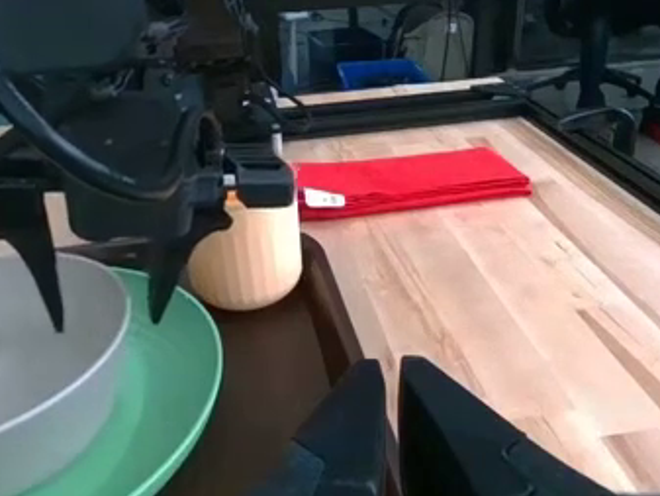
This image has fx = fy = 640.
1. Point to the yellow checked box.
no yellow checked box visible
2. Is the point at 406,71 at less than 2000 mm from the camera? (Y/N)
N
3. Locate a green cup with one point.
not found
